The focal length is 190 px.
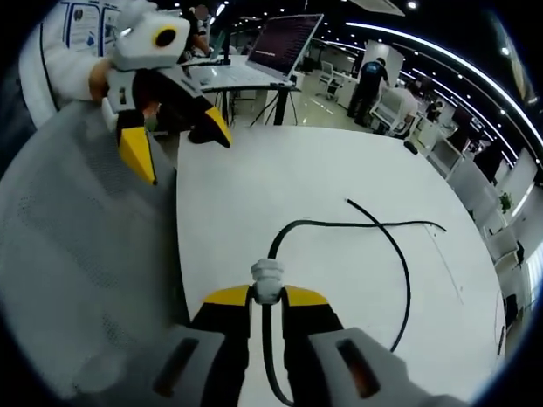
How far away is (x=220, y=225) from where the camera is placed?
0.935 ft

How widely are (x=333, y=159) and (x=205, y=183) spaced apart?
0.338 m

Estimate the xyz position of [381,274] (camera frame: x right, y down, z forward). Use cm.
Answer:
(19.8, 12.6, 26.8)

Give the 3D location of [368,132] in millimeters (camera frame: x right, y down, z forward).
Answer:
(1792, -1313, 2870)

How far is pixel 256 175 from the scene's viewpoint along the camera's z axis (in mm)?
378

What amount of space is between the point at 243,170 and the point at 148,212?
0.685ft

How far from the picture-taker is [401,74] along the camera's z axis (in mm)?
3546

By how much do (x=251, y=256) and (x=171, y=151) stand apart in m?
1.724

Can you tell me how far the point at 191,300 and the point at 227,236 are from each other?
11.2 cm

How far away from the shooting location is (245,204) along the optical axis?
322 millimetres

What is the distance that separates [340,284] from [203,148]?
1.349 feet

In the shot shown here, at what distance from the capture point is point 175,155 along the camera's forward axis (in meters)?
1.545

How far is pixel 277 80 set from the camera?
0.427m

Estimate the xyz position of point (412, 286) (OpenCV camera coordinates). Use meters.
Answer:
(0.279, 0.161, 0.256)

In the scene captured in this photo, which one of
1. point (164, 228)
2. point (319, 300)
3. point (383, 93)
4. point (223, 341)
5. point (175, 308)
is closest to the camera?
point (223, 341)

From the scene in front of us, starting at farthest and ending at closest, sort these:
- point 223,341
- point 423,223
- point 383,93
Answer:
point 383,93
point 423,223
point 223,341

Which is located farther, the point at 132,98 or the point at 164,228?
the point at 164,228

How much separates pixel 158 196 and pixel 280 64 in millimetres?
482

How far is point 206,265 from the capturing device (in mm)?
237

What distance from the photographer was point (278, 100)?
2.000 feet

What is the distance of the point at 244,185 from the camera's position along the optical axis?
35.2 centimetres

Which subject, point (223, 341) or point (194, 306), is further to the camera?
point (194, 306)

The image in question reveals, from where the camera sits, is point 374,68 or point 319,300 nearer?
point 319,300
